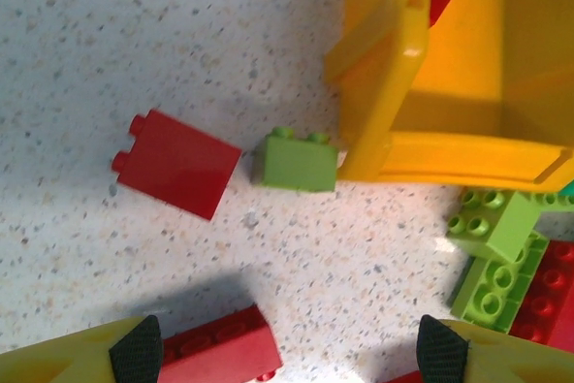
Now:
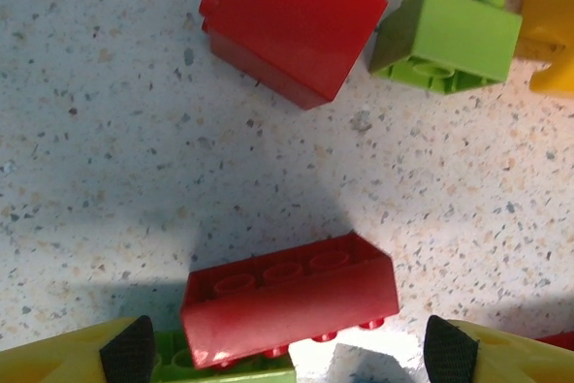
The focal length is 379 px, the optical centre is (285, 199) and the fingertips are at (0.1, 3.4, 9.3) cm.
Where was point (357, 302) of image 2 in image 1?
[249, 361]
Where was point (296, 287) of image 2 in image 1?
[200, 357]
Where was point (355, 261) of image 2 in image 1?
[248, 329]
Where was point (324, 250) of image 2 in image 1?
[228, 323]
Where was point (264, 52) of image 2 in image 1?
[158, 195]
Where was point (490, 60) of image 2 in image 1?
[320, 179]
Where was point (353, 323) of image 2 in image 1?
[248, 378]
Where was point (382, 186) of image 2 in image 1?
[273, 266]
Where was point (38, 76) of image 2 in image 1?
out of view
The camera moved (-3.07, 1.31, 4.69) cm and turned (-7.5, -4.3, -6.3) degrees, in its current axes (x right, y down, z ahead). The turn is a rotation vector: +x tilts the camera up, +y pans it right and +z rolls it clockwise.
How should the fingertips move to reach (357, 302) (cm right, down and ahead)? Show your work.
Same point in image 1: (249, 361)
Lens distortion: small
Without the rotation = (249, 361) rotated by (7.5, 4.3, 6.3) degrees = (264, 301)
Shift in x = 264 - 357 = -93 px
Pixels from centre = 264 - 285 = -21 px
Depth = (focal length · move right - pixels from centre · move ahead) / shift = (379 · (-3.07) - (-21) · 4.69) / (-93) = (-1163.53 - (-98.49)) / (-93) = -1065.04 / (-93) = 11.5 cm
Right of the camera = (x - centre x) · depth / focal length = (357 - 285) · 11.5 / 379 = 2.2 cm
Down from the camera = (y - centre y) · depth / focal length = (302 - 199) · 11.5 / 379 = 3.1 cm
Offset = (right, down, depth) - fingertips = (2.2, 3.1, 11.5) - (0.1, 3.4, 9.3) = (2.1, -0.3, 2.2) cm
Would closing now pinch that exact spot? no
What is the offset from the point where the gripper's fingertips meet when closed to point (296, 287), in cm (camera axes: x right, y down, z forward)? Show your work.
Same point in image 1: (200, 357)
Lens distortion: small
Without the rotation = (200, 357) rotated by (7.5, 4.3, 6.3) degrees = (219, 292)
Shift in x = 219 - 296 = -77 px
Pixels from centre = 219 - 285 = -66 px
Depth = (focal length · move right - pixels from centre · move ahead) / shift = (379 · (-3.07) - (-66) · 4.69) / (-77) = (-1163.53 - (-309.54)) / (-77) = -853.99 / (-77) = 11.1 cm
Right of the camera = (x - centre x) · depth / focal length = (296 - 285) · 11.1 / 379 = 0.3 cm
Down from the camera = (y - centre y) · depth / focal length = (287 - 199) · 11.1 / 379 = 2.6 cm
Offset = (right, down, depth) - fingertips = (0.3, 2.6, 11.1) - (0.1, 3.4, 9.3) = (0.2, -0.8, 1.8) cm
Would closing now pinch that exact spot? no
